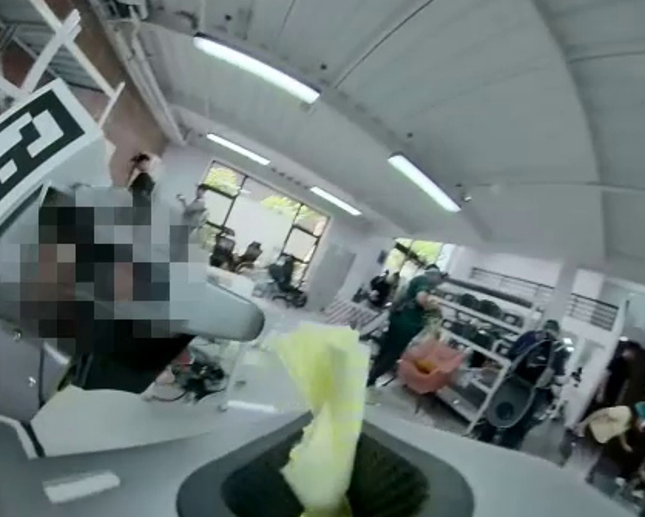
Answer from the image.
how far the surface at (156, 389) from the surface at (317, 280)
Roughly is fine. Around 4.8m.
depth check: the surface at (150, 135) vs the surface at (162, 391), which is farther The surface at (150, 135).
Which is further into the scene, the surface at (327, 121) or the surface at (212, 392)? The surface at (327, 121).
